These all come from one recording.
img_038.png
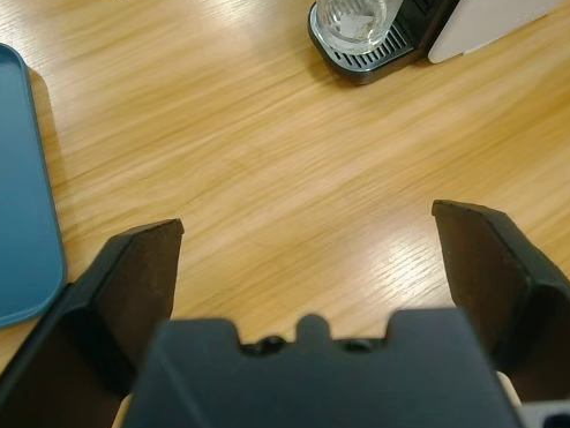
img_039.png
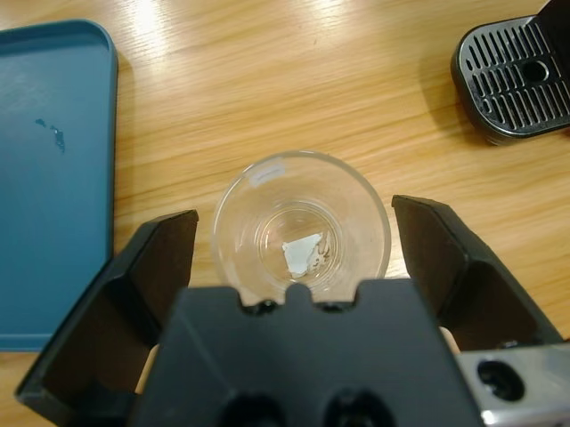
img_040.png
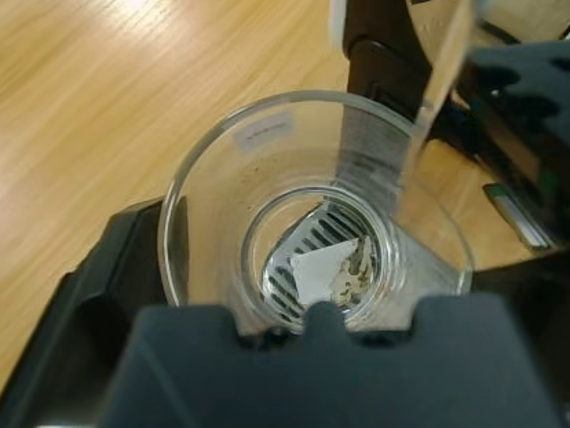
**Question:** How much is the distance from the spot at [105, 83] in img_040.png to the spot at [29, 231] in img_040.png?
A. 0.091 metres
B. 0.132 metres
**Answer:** A.

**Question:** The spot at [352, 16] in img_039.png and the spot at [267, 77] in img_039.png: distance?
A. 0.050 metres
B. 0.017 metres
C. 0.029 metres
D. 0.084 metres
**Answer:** D.

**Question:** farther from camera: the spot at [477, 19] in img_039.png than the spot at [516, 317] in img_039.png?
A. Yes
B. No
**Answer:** A.

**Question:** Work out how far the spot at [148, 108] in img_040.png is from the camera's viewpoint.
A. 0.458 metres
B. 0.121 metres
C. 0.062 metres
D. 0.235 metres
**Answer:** D.

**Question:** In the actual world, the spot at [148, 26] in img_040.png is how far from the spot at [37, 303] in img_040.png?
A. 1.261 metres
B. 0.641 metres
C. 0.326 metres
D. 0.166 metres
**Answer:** D.

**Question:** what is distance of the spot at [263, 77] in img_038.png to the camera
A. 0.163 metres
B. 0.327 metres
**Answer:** B.

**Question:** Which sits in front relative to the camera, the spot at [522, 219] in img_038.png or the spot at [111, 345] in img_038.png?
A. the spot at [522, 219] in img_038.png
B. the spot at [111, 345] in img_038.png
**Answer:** B.

